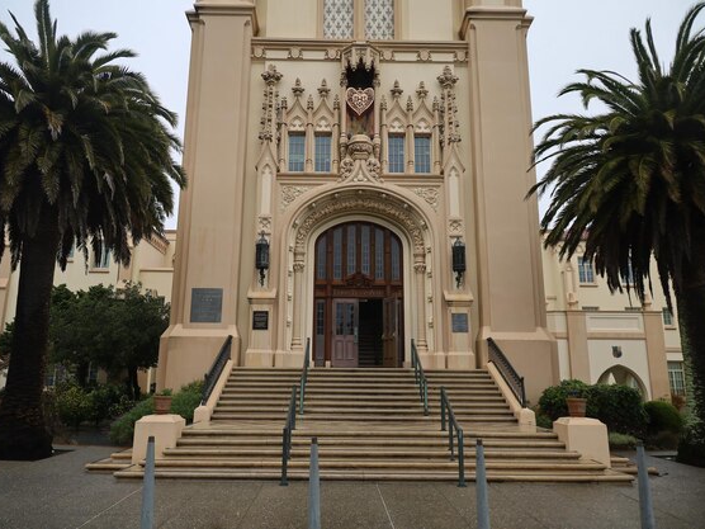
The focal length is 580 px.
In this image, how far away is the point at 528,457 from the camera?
10.9m

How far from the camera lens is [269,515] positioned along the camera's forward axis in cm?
720

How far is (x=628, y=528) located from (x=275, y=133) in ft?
53.9

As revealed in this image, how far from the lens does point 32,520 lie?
6.85 meters

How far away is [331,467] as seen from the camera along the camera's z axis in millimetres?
10262

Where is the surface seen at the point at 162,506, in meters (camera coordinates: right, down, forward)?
(-2.50, 3.20, 7.60)

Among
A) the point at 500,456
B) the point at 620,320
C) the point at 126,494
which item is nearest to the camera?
the point at 126,494

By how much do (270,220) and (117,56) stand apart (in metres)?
6.70

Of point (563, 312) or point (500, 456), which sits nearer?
point (500, 456)

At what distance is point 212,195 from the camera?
18847 mm

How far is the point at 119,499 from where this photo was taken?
8.11 metres

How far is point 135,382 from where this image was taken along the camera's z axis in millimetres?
24519

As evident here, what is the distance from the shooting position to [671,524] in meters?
7.02

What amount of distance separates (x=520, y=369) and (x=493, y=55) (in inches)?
438

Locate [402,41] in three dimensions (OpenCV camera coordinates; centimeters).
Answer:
(184, -820, 2124)

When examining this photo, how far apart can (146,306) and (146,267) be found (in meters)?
13.3

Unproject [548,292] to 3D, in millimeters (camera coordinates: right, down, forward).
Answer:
(13222, 1882, 39179)

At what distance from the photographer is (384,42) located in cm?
2114

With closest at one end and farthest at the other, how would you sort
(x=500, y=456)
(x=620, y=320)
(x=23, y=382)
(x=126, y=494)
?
(x=126, y=494)
(x=500, y=456)
(x=23, y=382)
(x=620, y=320)

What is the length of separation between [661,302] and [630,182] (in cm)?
2887

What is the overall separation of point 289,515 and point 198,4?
1883 centimetres

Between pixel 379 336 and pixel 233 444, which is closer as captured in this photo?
pixel 233 444

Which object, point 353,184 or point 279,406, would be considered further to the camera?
point 353,184
